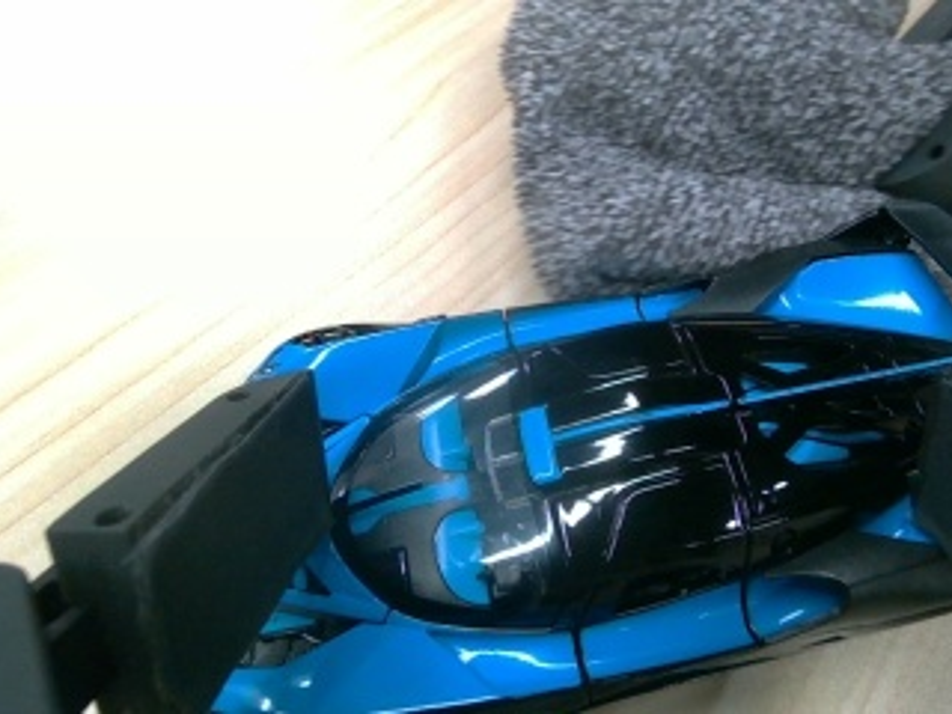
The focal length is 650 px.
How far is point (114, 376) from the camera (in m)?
0.13
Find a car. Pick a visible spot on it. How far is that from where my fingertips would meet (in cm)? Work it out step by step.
Where the fingertips would meet: at (611, 400), depth ≈ 11.4 cm
Car: at (620, 462), depth ≈ 9.1 cm
Forward = object depth - fingertip depth = 9.1 - 11.4 = -2.3 cm
Right of the fingertips ≈ -0.1 cm
Down from the fingertips ≈ 0.7 cm
Total distance = √(forward² + right² + down²) = √((-2.3)² + (-0.1)² + 0.7²) = 2.4 cm
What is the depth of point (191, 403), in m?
0.13
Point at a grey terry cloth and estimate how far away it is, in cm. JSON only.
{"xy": [721, 114], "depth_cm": 13.4}
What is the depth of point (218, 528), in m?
0.06
